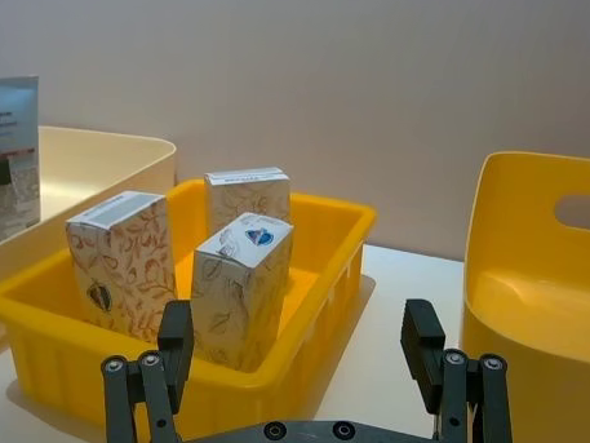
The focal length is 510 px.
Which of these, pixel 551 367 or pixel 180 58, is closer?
pixel 551 367

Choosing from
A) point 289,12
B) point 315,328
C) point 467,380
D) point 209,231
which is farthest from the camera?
point 289,12

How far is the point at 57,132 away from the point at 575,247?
566 mm

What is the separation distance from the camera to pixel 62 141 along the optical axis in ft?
1.980

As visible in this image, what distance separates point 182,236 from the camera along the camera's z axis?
46.2 cm

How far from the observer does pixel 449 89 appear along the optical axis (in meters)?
0.450

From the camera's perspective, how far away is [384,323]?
401mm

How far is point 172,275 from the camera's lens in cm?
35.9

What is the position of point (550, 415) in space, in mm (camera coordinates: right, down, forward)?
(93, 71, 190)

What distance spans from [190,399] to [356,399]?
12.6 cm

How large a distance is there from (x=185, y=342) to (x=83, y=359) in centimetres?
13.1

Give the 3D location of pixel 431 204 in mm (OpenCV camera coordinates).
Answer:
(131, -16, 494)

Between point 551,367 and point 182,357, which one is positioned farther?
point 551,367

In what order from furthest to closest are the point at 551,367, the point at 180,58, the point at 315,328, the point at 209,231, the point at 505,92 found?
the point at 180,58, the point at 505,92, the point at 209,231, the point at 315,328, the point at 551,367

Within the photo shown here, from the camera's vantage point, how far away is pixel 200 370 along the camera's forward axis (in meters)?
0.231

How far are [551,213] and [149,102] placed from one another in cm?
41.9

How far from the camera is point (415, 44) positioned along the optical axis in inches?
17.54

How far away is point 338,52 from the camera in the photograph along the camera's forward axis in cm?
46.9

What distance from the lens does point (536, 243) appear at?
44.7 centimetres

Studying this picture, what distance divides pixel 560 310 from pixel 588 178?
110mm

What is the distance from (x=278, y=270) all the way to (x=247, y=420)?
0.290ft

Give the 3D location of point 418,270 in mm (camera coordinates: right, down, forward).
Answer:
(116, 46, 484)
